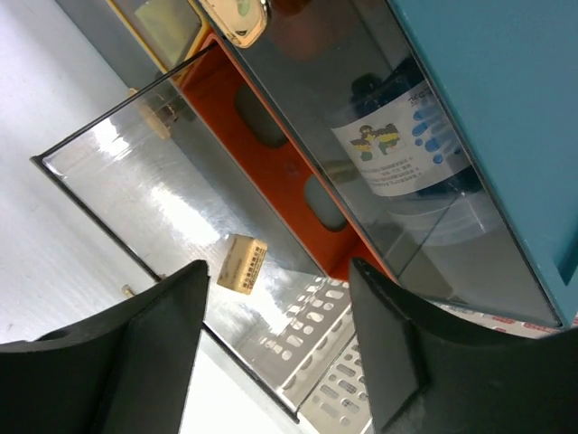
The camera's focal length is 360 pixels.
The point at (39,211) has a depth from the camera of 9.6 in.
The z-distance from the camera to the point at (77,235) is 10.0 in.
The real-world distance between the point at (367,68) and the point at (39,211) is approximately 9.5 in.
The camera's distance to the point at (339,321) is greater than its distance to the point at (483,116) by 5.8 in.
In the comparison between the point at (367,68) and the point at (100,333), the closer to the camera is the point at (100,333).
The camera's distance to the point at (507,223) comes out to 4.6 in.
